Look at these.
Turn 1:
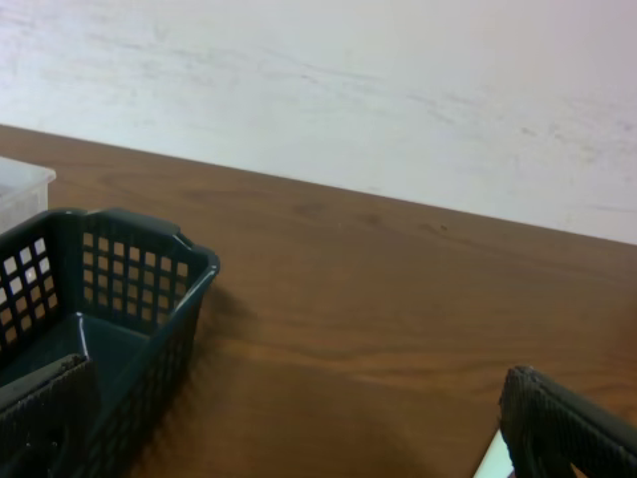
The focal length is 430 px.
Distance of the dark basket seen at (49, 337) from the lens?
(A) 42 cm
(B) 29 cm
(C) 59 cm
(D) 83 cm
(B)
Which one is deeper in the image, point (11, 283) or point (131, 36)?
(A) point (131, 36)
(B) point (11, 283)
(A)
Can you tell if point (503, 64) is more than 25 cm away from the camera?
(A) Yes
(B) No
(A)
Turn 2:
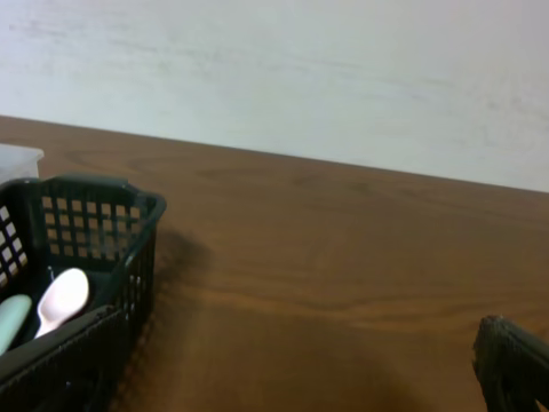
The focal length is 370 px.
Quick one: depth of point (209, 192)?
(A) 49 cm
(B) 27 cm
(A)
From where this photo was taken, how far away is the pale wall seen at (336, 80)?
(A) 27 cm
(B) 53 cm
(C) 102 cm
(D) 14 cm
(B)
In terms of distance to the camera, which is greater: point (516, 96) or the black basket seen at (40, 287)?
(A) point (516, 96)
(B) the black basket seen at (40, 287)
(A)
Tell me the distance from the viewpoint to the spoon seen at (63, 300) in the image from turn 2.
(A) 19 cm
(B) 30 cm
(B)
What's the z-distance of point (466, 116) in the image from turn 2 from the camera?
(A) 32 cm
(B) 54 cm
(B)
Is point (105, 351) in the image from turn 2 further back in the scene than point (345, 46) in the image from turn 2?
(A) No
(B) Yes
(A)
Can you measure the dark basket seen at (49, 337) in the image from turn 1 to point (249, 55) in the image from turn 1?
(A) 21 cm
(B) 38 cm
(B)
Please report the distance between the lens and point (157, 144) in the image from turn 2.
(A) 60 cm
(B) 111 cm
(A)
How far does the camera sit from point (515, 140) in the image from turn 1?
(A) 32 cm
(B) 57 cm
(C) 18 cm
(B)
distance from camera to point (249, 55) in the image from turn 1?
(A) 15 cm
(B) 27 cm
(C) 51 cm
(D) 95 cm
(C)
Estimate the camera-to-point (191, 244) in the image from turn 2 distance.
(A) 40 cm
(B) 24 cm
(A)
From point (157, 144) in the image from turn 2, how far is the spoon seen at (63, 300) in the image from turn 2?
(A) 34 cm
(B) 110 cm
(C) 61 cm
(A)
